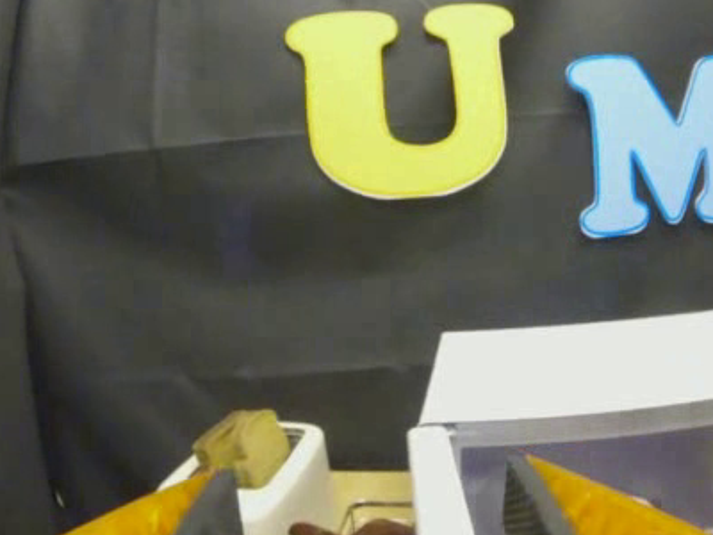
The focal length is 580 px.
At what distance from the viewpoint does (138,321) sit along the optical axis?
831 mm

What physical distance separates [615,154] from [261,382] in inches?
26.17

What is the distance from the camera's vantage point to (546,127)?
0.789m

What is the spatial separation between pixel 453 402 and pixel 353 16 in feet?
2.116

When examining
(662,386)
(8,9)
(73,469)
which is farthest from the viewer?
(73,469)

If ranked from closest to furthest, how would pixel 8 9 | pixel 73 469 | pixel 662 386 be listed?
1. pixel 662 386
2. pixel 8 9
3. pixel 73 469

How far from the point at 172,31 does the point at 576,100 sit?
2.142 feet

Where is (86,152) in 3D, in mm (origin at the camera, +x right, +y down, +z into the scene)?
(-426, -197, 807)

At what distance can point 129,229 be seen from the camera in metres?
0.816

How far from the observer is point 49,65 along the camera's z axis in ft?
2.610

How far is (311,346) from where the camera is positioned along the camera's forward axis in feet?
2.729

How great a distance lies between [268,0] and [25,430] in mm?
876

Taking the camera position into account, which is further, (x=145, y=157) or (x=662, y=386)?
(x=145, y=157)

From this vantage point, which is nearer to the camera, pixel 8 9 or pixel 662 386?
pixel 662 386

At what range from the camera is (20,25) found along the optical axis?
2.593 feet

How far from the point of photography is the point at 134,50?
2.654 ft

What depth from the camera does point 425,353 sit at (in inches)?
32.50

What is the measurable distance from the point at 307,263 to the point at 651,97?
60.7cm

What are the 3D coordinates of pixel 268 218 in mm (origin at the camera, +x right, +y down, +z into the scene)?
(-128, -79, 813)

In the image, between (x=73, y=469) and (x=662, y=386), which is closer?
(x=662, y=386)

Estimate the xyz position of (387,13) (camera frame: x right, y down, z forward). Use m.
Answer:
(0.049, -0.444, 0.799)

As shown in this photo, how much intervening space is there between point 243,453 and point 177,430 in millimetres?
374

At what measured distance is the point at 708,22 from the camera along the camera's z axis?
752mm
